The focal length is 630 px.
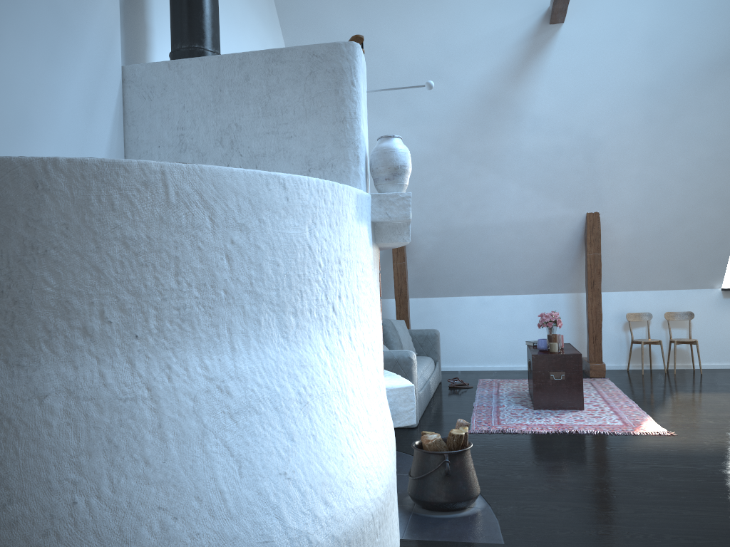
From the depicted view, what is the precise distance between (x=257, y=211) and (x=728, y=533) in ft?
8.20

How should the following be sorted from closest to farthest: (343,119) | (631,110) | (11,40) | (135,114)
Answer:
(11,40)
(343,119)
(135,114)
(631,110)

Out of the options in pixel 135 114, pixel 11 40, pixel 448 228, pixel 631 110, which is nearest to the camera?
pixel 11 40

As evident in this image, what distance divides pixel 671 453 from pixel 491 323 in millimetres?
4007

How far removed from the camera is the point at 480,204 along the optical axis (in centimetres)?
718

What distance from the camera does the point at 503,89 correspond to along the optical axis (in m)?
6.27

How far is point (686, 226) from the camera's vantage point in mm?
7020

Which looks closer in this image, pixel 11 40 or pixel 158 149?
pixel 11 40

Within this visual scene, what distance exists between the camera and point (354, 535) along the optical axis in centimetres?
201

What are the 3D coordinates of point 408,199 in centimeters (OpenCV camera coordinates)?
(20, -34, 293)

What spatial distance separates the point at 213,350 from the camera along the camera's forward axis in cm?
205

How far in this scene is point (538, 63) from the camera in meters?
6.06

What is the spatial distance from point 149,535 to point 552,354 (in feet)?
14.7

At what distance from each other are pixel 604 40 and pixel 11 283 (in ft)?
18.4

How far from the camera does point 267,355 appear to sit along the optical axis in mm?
2161

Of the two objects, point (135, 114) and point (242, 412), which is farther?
point (135, 114)

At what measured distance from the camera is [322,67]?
116 inches

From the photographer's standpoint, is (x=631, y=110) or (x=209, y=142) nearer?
(x=209, y=142)

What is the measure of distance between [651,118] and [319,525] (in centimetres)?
577

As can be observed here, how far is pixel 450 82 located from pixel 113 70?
3946mm

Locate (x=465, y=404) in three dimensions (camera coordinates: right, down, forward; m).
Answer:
(0.95, 1.23, 5.95)

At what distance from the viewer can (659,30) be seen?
5.73 metres

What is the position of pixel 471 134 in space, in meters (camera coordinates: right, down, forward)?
(1.12, -1.46, 6.63)
